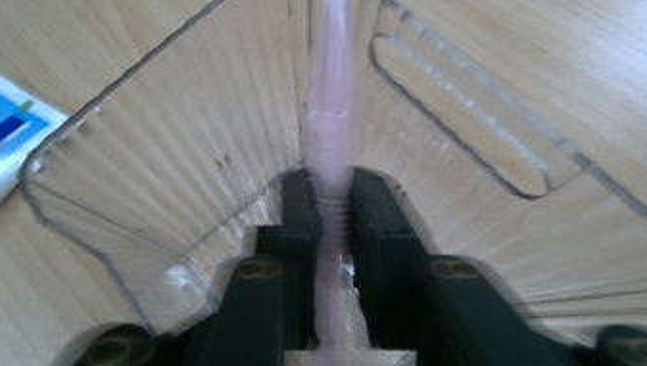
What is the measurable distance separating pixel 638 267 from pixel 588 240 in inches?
0.85

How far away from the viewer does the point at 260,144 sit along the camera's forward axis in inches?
8.10

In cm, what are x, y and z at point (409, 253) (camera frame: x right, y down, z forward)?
(1.6, 1.3, 7.8)

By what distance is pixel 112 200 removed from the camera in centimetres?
19.5

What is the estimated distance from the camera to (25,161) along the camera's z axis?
7.42 inches

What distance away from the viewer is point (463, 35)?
230 mm

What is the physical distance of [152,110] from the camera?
21.2cm

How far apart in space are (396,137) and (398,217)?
130mm

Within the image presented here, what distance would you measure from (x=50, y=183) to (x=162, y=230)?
0.214 feet

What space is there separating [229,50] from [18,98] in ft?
0.37

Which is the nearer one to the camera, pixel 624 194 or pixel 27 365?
pixel 27 365

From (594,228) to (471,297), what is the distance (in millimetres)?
161

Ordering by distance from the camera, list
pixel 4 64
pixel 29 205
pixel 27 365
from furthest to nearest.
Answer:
pixel 4 64, pixel 29 205, pixel 27 365

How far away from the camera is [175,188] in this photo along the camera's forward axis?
19.7cm

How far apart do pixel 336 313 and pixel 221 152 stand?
128 millimetres

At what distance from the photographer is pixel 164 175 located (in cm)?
19.9

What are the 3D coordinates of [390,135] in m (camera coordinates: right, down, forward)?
(0.033, -0.024, 0.209)

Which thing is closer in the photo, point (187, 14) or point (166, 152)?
point (166, 152)

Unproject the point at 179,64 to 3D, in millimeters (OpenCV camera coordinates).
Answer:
(-79, -65, 222)

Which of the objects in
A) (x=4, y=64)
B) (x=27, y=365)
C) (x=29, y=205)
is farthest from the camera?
(x=4, y=64)

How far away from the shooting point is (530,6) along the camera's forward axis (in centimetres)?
23.8

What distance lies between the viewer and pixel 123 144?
8.07 inches

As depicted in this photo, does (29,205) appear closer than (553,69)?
Yes
